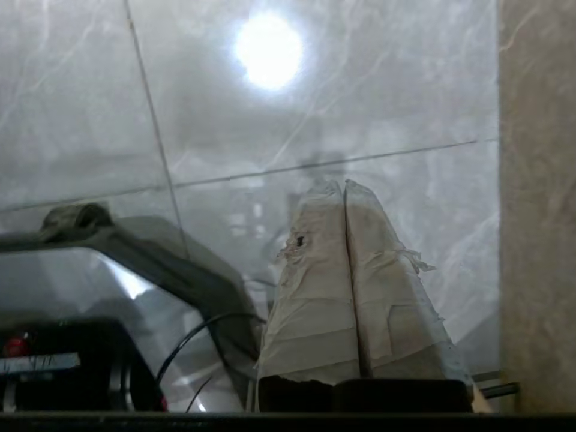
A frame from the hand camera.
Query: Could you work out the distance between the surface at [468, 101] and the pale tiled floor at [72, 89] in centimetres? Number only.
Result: 62.7
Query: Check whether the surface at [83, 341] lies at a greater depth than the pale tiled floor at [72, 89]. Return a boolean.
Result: false
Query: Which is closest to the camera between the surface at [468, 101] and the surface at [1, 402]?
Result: surface at [1, 402]
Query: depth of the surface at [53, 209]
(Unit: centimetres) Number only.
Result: 65.9
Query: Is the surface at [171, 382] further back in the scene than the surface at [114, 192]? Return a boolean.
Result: false
